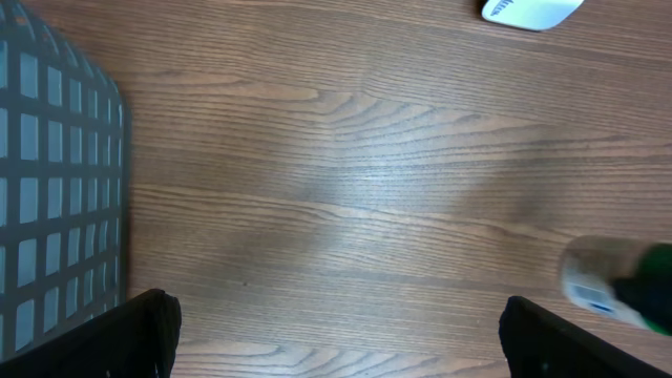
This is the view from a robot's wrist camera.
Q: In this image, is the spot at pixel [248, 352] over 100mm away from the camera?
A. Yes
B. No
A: A
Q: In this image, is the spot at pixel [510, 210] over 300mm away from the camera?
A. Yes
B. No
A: A
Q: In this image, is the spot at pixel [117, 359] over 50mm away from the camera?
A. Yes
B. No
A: A
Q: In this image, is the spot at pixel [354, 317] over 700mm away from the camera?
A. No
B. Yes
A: A
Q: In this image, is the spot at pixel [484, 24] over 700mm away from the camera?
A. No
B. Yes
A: A
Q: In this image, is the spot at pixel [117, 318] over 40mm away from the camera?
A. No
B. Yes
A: B
